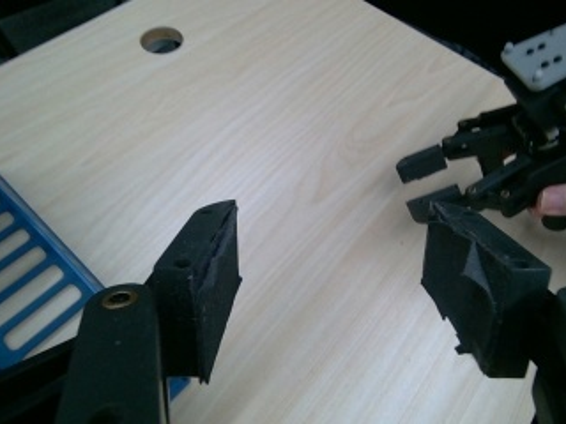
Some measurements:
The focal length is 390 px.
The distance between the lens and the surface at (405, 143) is 40.6 centimetres.
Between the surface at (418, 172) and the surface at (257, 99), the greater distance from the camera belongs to the surface at (257, 99).
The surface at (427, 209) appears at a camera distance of 28.4 centimetres.
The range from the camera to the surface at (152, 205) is 35.3 centimetres.
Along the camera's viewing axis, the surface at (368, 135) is 41.0 centimetres out.
